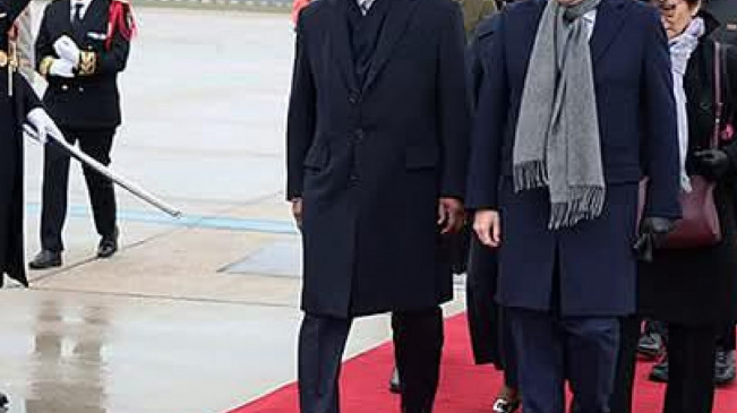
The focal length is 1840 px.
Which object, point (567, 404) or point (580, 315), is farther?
point (567, 404)

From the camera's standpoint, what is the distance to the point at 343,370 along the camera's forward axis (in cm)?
721

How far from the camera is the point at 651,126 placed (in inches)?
213

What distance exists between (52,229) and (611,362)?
4.44 metres

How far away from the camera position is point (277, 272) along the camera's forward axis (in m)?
9.38

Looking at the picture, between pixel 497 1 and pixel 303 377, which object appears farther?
pixel 497 1

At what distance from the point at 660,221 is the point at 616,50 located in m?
0.53

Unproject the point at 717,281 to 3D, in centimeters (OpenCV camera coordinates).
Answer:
(115, 25, 608)

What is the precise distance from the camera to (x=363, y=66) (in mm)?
5662

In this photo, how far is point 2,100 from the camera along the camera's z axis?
6.31 m

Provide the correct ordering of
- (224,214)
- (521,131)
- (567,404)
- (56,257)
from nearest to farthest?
(521,131) < (567,404) < (56,257) < (224,214)

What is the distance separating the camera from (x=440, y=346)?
6.04 metres

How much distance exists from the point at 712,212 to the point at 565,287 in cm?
88

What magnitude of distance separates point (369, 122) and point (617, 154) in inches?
30.6

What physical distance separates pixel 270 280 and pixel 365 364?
189 cm

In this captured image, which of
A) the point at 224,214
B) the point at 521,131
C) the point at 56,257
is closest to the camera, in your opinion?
the point at 521,131

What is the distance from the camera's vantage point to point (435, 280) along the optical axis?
19.0 ft

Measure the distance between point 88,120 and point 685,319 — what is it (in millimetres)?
4255

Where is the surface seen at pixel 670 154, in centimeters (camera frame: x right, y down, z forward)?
(89, -15, 542)

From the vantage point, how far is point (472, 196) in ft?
18.0

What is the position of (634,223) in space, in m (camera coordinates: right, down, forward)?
(0.79, 0.05, 5.45)

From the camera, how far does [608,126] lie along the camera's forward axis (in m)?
5.35

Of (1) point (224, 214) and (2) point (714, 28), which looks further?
(1) point (224, 214)
